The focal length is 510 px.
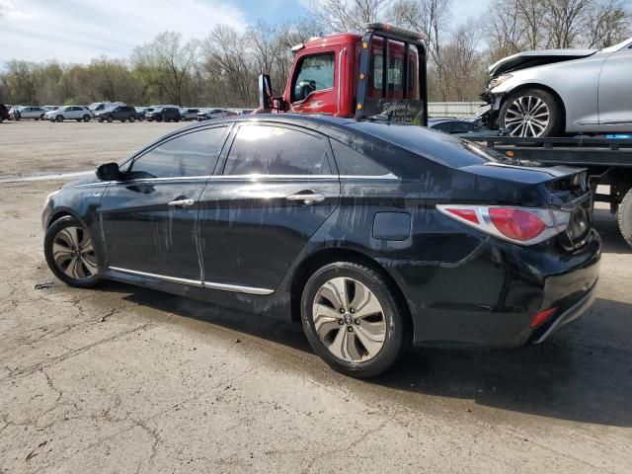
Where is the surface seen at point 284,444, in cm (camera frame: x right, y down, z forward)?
(-16, 106, 259)

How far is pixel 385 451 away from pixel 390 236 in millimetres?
1150

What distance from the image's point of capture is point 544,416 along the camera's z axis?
9.12ft

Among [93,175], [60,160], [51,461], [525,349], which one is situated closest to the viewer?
[51,461]

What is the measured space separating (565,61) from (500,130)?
3.80 feet

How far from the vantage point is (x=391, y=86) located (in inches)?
307

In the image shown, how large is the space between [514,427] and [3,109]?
185 ft

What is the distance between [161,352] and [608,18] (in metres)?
42.9

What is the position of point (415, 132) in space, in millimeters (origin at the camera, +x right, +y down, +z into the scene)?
(695, -729, 3553)

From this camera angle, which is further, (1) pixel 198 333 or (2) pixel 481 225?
(1) pixel 198 333

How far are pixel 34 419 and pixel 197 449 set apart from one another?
1020 millimetres

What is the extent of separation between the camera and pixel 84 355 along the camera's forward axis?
358cm

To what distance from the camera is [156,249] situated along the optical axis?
4.09 meters

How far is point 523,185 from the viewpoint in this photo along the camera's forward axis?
2.76 meters

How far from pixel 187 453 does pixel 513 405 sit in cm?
181

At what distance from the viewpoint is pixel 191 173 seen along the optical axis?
394 cm

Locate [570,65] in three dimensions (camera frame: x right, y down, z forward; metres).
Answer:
(3.22, -2.17, 6.44)

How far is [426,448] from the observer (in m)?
2.53

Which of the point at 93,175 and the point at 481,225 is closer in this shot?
the point at 481,225

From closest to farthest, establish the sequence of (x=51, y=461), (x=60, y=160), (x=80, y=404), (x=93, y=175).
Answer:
(x=51, y=461) → (x=80, y=404) → (x=93, y=175) → (x=60, y=160)

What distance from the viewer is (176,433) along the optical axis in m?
2.70

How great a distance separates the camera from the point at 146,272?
423cm

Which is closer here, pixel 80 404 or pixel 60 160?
pixel 80 404
